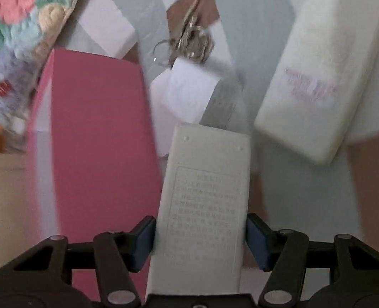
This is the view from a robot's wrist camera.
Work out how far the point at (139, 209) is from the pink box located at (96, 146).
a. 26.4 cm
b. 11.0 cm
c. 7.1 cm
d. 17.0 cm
c
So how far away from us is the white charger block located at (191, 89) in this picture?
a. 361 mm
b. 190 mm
b
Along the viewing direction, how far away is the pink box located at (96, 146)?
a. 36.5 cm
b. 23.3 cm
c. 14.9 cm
b
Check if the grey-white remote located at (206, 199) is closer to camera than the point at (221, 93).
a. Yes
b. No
a
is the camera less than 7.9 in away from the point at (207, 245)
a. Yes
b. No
a
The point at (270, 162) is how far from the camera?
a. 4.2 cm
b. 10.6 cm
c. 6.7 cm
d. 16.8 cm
d
